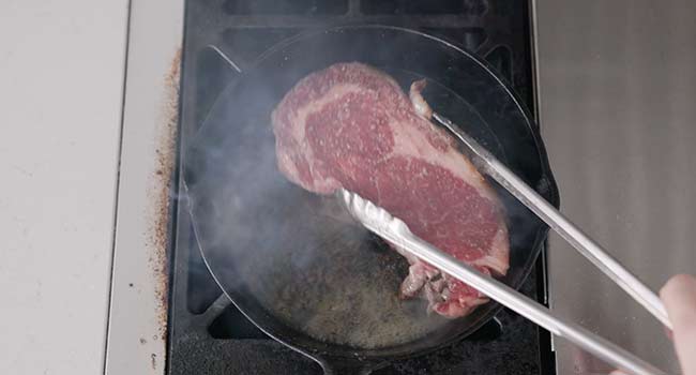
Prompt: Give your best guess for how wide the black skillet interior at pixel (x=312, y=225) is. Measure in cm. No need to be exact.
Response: 28 centimeters

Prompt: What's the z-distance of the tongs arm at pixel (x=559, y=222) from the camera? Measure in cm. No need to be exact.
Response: 76 centimeters

